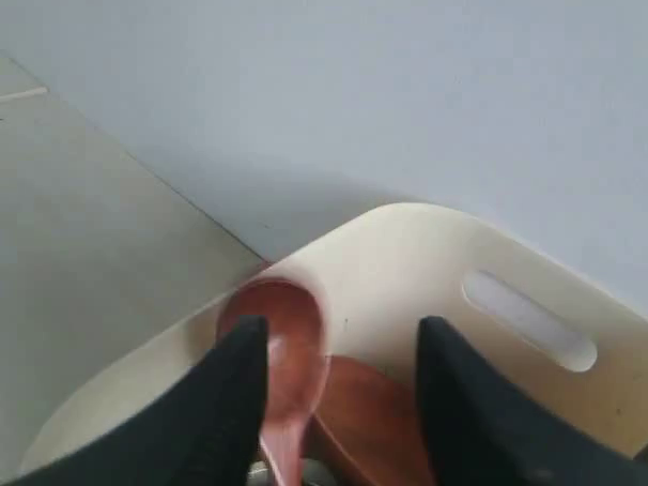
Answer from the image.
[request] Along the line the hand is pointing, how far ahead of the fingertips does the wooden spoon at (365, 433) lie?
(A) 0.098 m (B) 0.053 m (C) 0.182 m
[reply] A
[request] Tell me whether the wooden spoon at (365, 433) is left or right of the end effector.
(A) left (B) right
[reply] B
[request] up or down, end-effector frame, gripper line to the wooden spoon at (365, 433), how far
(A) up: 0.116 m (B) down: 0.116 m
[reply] B
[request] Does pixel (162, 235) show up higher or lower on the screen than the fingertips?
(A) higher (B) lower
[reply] A
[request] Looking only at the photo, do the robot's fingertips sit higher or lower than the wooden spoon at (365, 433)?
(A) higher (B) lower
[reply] A
